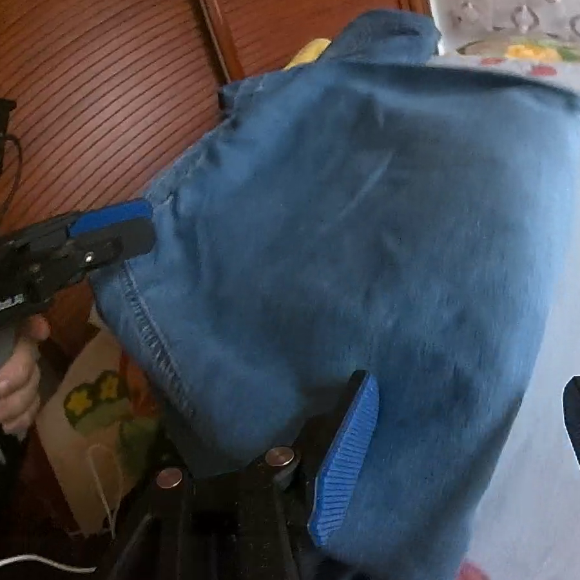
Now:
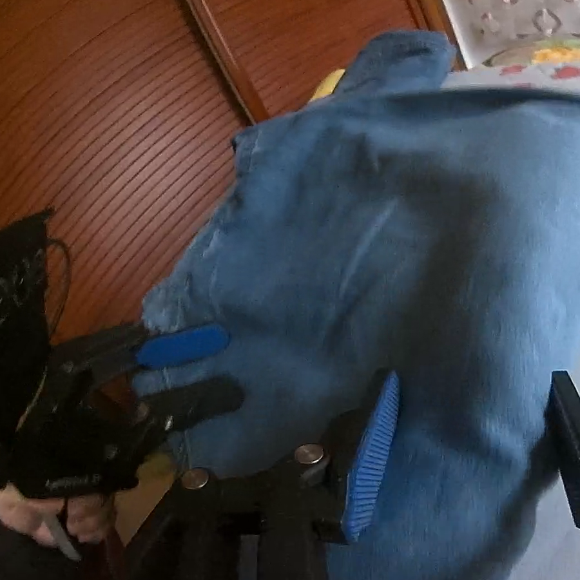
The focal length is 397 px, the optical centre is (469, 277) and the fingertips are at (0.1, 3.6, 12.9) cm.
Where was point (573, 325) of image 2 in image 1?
[543, 284]
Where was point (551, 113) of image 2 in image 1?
[536, 100]
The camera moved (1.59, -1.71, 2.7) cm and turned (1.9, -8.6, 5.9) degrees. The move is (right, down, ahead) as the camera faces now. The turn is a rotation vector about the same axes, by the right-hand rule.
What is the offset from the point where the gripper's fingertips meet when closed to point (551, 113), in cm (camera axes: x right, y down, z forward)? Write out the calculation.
In image 1: (536, 100)
Lens distortion: too large to triangulate
Estimated depth ≈ 16.8 cm
Right of the camera ≈ 3.8 cm
Down from the camera ≈ -7.5 cm
Offset = (right, down, depth) - fingertips = (3.8, -7.5, 16.8) - (0.1, 3.6, 12.9) = (3.7, -11.1, 3.9) cm
If I closed now, would that point be between the fingertips? no
